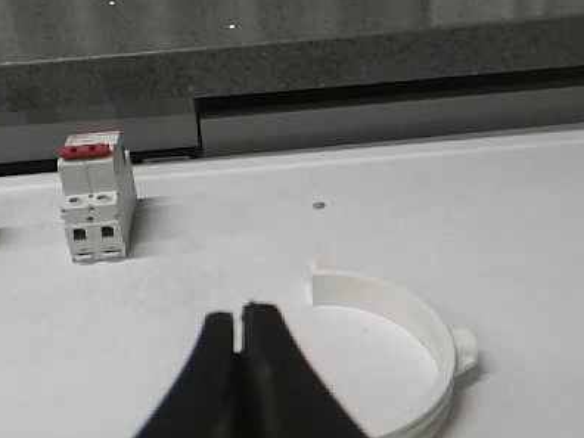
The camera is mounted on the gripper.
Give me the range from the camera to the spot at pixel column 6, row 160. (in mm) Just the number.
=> 570
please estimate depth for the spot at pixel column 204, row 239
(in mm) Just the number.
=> 483
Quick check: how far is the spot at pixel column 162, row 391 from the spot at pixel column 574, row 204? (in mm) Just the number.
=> 298
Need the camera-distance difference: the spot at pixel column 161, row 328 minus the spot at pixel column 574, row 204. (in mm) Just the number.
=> -91
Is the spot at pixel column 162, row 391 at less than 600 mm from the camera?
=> Yep.
